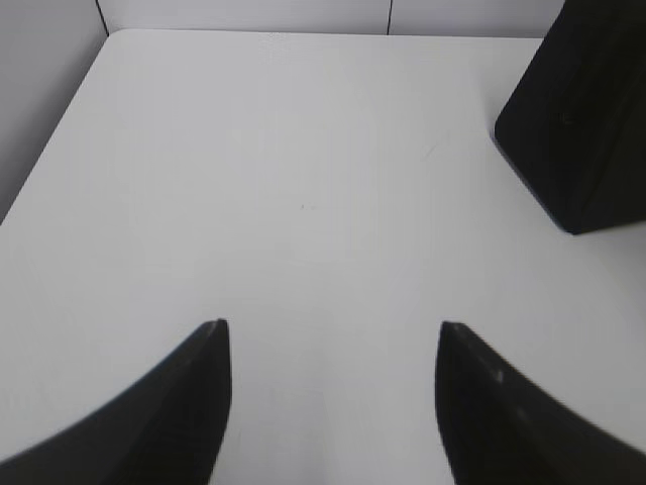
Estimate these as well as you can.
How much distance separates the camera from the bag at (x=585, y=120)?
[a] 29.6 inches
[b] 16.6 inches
b
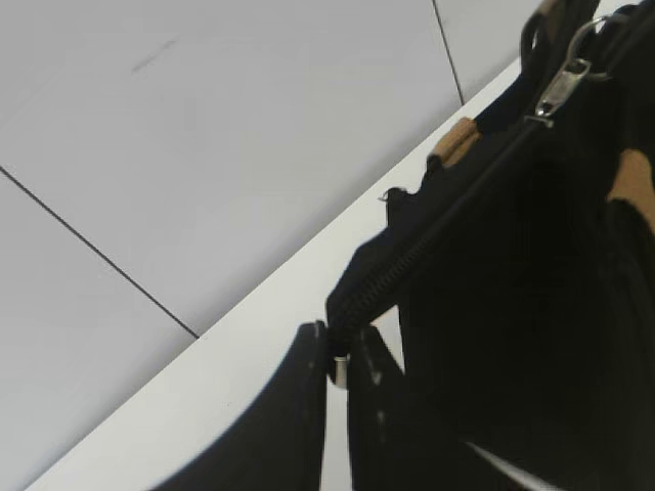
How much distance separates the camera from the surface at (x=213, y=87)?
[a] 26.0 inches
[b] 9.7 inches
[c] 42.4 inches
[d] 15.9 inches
d
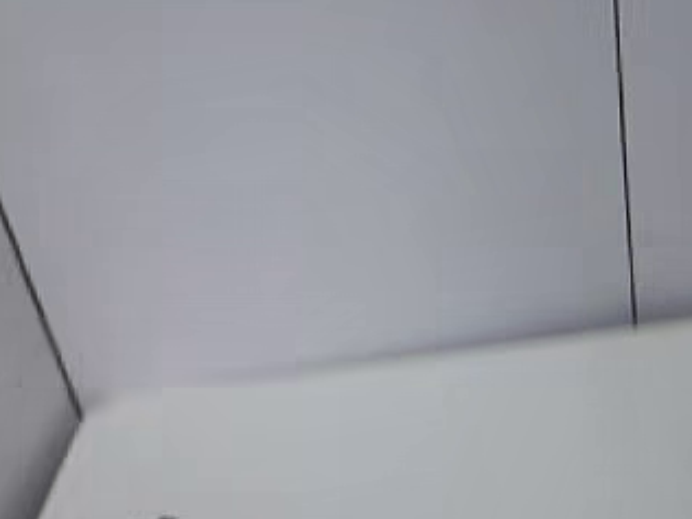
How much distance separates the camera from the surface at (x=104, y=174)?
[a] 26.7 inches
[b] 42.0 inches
a
